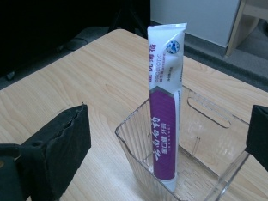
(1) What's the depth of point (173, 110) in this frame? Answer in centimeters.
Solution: 19.8 centimeters
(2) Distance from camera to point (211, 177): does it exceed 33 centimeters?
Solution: no
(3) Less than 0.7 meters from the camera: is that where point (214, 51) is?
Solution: no
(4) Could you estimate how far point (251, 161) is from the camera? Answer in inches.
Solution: 9.9 inches
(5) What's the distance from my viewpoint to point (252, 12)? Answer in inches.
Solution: 41.6 inches
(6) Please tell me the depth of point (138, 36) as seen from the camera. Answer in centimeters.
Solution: 50.0 centimeters
